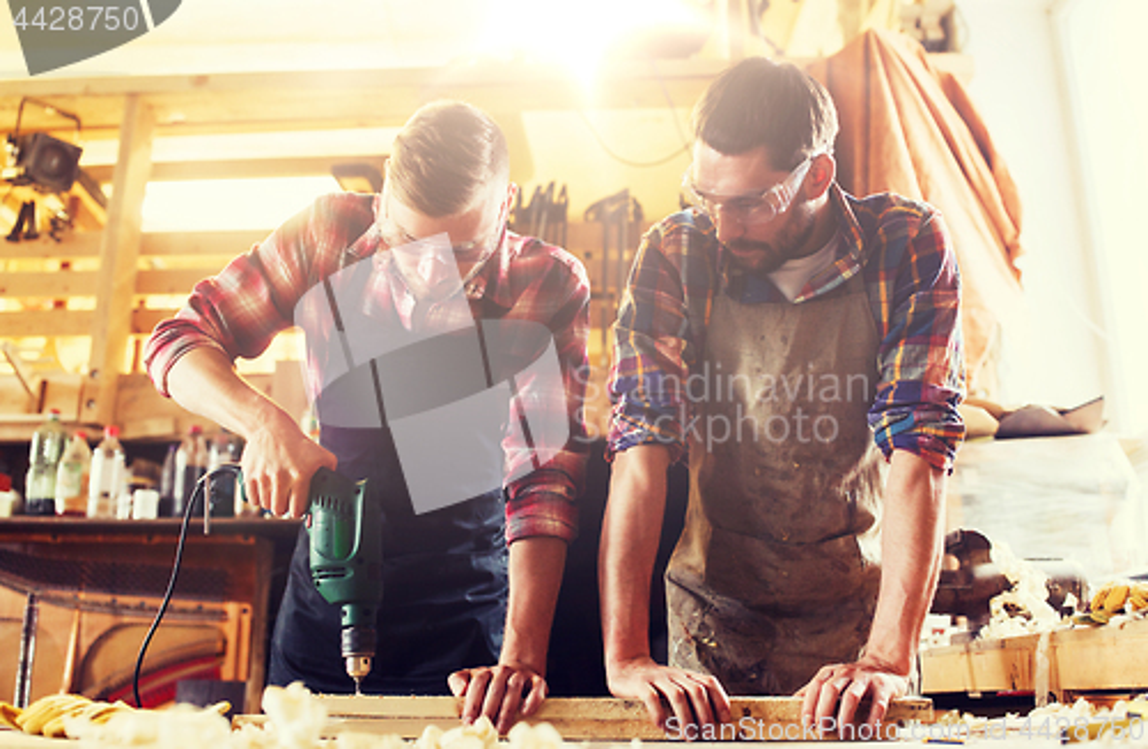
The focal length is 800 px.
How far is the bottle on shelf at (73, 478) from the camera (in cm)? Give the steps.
Edges: (77, 430), (70, 515)
Physical size ~ 23.6 cm
Apparent size = sqrt((77 - 70)**2 + (515 - 430)**2) = 85 px
Depth = focal length * physical size / apparent size = 800 * 23.6 / 85 = 222.1 cm
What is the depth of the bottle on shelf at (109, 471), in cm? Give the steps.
Edges: (112, 425), (104, 518)
Physical size ~ 26.1 cm
Apparent size = sqrt((112 - 104)**2 + (518 - 425)**2) = 93 px
Depth = focal length * physical size / apparent size = 800 * 26.1 / 93 = 224.5 cm
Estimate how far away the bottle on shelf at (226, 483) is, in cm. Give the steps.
Edges: (227, 431), (218, 516)
Physical size ~ 23.5 cm
Apparent size = sqrt((227 - 218)**2 + (516 - 431)**2) = 85 px
Depth = focal length * physical size / apparent size = 800 * 23.5 / 85 = 221.2 cm
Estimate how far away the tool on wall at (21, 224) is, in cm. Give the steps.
Edges: (23, 201), (23, 239)
Physical size ~ 12.4 cm
Apparent size = 239 - 201 = 38 px
Depth = focal length * physical size / apparent size = 800 * 12.4 / 38 = 261.1 cm
